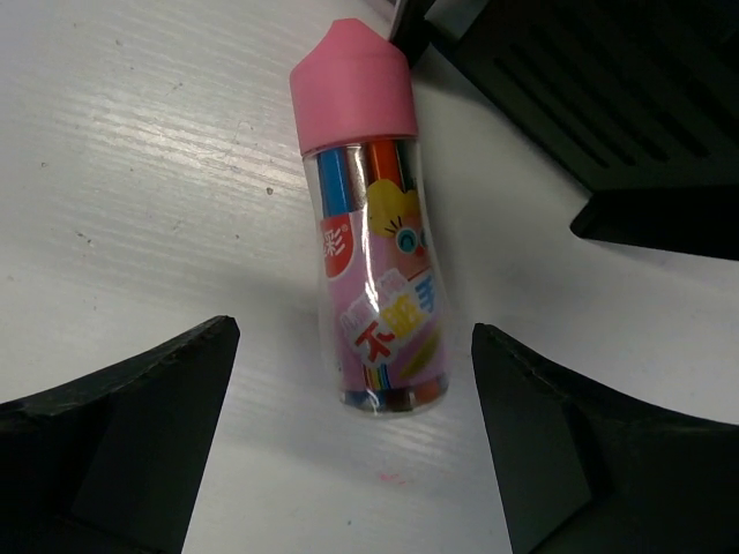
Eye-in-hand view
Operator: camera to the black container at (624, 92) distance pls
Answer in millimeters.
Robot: About 107 millimeters
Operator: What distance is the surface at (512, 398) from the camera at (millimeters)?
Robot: About 108 millimeters
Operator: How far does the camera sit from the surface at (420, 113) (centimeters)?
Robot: About 18.1 centimeters
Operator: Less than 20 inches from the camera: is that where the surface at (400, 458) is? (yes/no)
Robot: Yes
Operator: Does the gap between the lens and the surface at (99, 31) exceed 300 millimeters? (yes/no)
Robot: No
